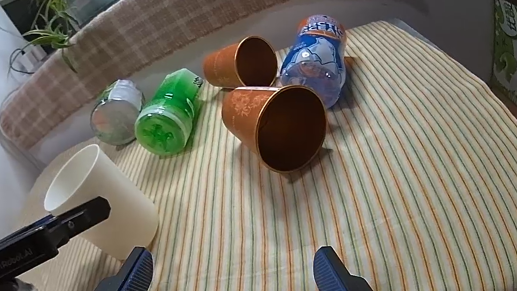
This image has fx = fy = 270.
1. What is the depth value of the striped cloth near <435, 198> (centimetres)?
15.6 centimetres
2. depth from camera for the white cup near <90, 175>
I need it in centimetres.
18.9 centimetres
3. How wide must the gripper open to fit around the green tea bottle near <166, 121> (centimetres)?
5.9 centimetres
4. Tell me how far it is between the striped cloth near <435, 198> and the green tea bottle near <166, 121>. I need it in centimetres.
27.1 centimetres
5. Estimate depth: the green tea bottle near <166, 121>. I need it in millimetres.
292 millimetres
